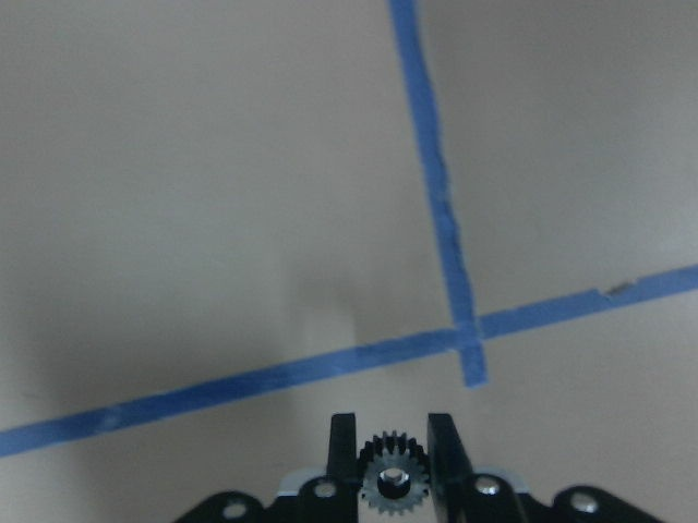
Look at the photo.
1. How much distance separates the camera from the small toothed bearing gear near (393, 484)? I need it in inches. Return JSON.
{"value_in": 5.9}
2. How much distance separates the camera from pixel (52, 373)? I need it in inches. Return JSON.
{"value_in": 7.2}
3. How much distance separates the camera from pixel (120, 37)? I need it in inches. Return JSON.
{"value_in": 6.6}
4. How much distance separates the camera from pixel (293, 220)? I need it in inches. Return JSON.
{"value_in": 7.2}
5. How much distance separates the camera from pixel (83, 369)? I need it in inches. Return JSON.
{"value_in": 7.3}
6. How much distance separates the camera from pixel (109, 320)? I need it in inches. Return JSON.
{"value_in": 7.2}
